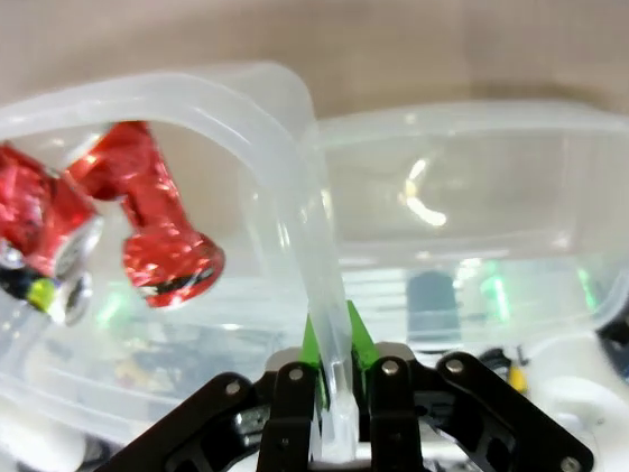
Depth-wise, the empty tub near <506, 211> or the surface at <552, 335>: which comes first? empty tub near <506, 211>
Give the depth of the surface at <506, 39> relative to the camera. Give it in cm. 28.0
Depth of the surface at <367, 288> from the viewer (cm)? 46.0
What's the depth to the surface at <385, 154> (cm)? 36.1
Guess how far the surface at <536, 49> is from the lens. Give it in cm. 28.0
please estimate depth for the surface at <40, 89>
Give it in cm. 36.3
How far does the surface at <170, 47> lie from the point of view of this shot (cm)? 32.6
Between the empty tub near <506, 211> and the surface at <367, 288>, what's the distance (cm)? 17.8
